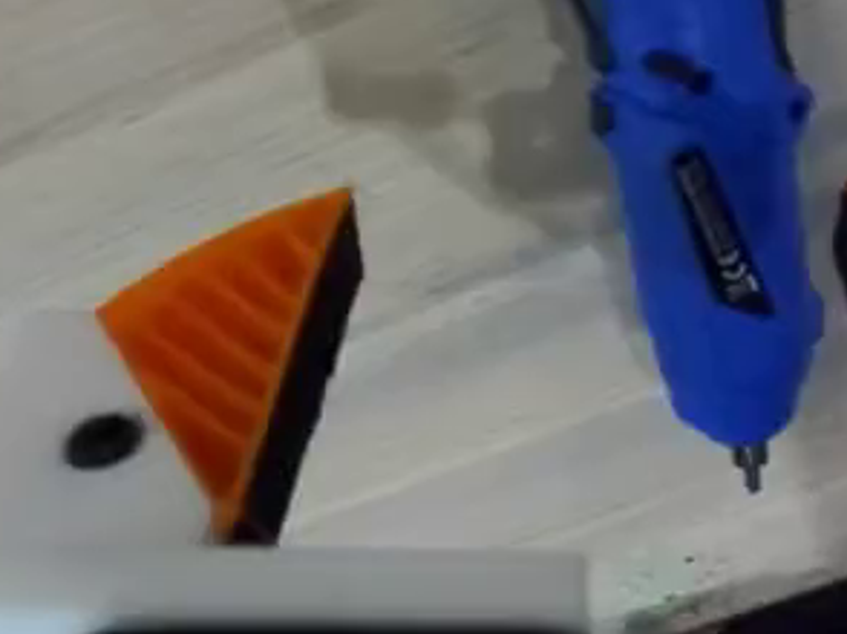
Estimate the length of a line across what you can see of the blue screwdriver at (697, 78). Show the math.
True size ≈ 4.9 cm
Edges: (592, 97), (790, 62)
Size in pixels = √((790 - 592)² + (97 - 62)²) = 201 px
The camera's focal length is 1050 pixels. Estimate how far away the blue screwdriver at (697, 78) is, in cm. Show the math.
Depth = focal length × true size / size in pixels = 1050 × 4.9 / 201 = 25.6 cm
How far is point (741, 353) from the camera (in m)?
0.27
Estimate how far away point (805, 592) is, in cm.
36.3
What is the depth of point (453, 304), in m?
0.32
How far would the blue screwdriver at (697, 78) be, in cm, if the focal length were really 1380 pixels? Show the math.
Depth = focal length × true size / size in pixels = 1380 × 4.9 / 201 = 33.6 cm
